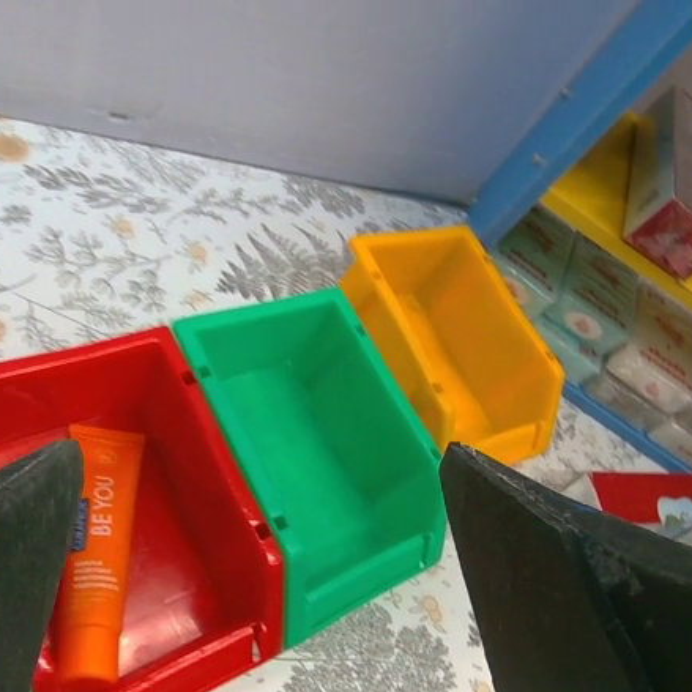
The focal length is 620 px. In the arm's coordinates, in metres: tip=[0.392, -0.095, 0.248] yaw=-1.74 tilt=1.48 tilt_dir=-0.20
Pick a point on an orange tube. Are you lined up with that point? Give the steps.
Orange tube: at (93, 587)
Spot straight below the gripper: (121, 625)
Gap right in the image: about -0.016 m
Gap up in the image: about 0.016 m
Image right, in the arm's axes = (cos(yaw), sin(yaw)) = (cos(-1.74), sin(-1.74)) = (-0.168, -0.986)
Image up, in the arm's axes = (-sin(yaw), cos(yaw)) = (0.986, -0.168)
Move = gap right * image right + gap up * image up = -0.016 * (-0.168, -0.986) + 0.016 * (0.986, -0.168) = (0.018, 0.013) m
New position = tip + move = (0.392, -0.095) + (0.018, 0.013) = (0.410, -0.082) m
Length of the move = sqrt(0.018^2 + 0.013^2) = 0.022 m
Lined up (within 0.02 m)? 0.022 >= 0.02, so no
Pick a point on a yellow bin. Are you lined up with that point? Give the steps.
Yellow bin: at (481, 379)
Spot straight below the gripper: (121, 625)
Gap right in the image: about 0.257 m
Gap up in the image: about 0.212 m
Image right, in the arm's axes = (cos(yaw), sin(yaw)) = (cos(-1.74), sin(-1.74)) = (-0.168, -0.986)
Image up, in the arm's axes = (-sin(yaw), cos(yaw)) = (0.986, -0.168)
Move = gap right * image right + gap up * image up = 0.257 * (-0.168, -0.986) + 0.212 * (0.986, -0.168) = (0.166, -0.289) m
New position = tip + move = (0.392, -0.095) + (0.166, -0.289) = (0.558, -0.384) m
Length of the move = sqrt(0.166^2 + (-0.289)^2) = 0.333 m
Lined up (within 0.02 m)? 0.333 >= 0.02, so no
